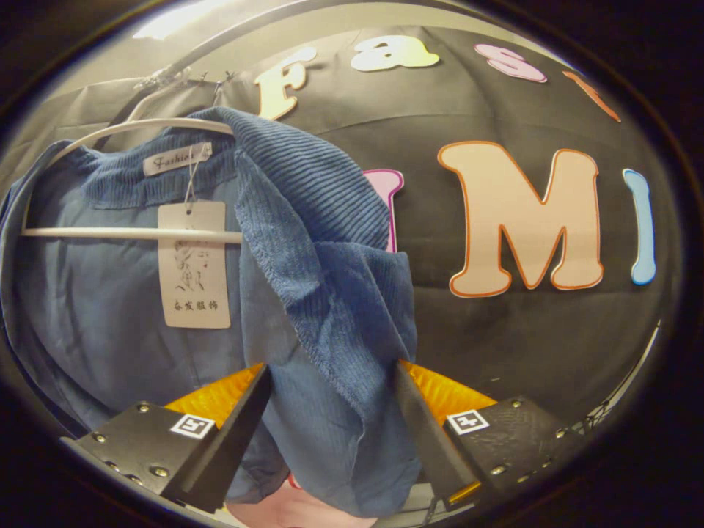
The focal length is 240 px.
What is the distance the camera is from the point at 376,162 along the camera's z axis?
422mm

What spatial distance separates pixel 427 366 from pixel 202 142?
1.676ft

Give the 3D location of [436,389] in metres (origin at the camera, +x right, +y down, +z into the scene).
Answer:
(0.043, 0.069, 0.096)

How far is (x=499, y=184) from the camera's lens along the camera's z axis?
0.316 metres

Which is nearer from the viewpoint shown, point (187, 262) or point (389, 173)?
point (187, 262)

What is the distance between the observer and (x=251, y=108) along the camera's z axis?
1.866 ft

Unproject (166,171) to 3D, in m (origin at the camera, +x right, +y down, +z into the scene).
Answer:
(-0.113, -0.067, 0.102)

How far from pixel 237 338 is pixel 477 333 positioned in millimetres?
408

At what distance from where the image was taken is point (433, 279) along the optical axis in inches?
15.97

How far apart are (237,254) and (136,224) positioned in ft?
0.238

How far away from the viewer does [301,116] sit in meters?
0.488

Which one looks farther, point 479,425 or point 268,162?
point 268,162

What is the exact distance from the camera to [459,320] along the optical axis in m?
0.393

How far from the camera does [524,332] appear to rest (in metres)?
0.341

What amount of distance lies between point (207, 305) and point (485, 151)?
0.443 metres

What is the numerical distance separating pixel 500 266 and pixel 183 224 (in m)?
0.424

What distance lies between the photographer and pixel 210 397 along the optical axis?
0.080m

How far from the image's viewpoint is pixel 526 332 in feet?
1.111

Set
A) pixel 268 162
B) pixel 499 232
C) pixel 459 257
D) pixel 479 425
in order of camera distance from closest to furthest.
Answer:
pixel 479 425 < pixel 268 162 < pixel 499 232 < pixel 459 257

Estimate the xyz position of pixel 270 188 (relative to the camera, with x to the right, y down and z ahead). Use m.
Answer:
(-0.038, -0.041, 0.101)

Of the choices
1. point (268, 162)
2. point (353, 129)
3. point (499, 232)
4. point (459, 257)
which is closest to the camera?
point (268, 162)

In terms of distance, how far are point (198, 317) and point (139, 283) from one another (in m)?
0.046

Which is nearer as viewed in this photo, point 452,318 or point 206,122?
point 206,122
